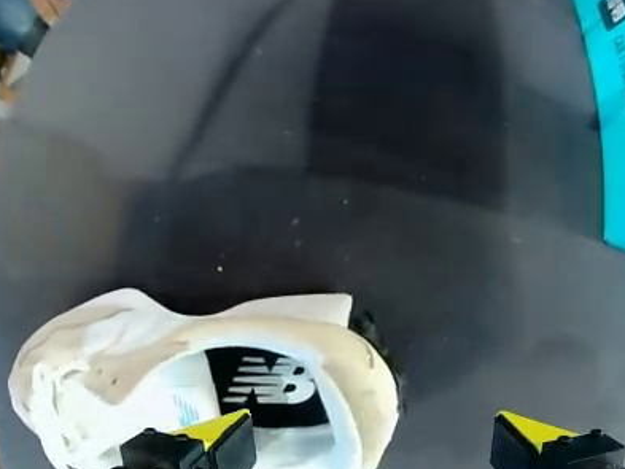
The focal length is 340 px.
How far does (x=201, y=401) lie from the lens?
5.41 inches

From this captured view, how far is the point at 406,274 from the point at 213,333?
13.4 cm

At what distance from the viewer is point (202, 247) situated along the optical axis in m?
0.22

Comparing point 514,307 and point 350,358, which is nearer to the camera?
point 350,358

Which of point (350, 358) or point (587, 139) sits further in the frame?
point (587, 139)

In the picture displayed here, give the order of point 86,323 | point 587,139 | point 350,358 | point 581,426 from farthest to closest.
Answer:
point 587,139 > point 581,426 > point 86,323 > point 350,358

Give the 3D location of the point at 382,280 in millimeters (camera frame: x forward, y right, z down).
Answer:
(215, 46, 30)

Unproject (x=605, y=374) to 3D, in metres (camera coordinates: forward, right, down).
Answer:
(0.196, 0.262, 0.117)

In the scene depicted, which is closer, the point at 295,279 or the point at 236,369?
the point at 236,369

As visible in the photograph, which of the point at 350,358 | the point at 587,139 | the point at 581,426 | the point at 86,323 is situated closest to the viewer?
the point at 350,358

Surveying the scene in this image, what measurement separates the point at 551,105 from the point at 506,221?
132 millimetres

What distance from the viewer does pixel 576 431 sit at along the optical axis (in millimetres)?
190

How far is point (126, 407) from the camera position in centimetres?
11.0

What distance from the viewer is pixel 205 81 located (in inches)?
9.49

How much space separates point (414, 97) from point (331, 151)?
0.08 meters

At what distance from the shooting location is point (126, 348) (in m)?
0.14

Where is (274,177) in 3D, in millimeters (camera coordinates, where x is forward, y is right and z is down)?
(227, -27, -39)

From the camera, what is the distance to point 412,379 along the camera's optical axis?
0.20 metres

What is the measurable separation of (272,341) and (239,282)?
0.307 feet

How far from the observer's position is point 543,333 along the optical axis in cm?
20.5

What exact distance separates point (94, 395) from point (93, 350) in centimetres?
4.1

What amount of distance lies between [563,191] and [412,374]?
0.643ft

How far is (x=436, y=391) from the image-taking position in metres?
0.20
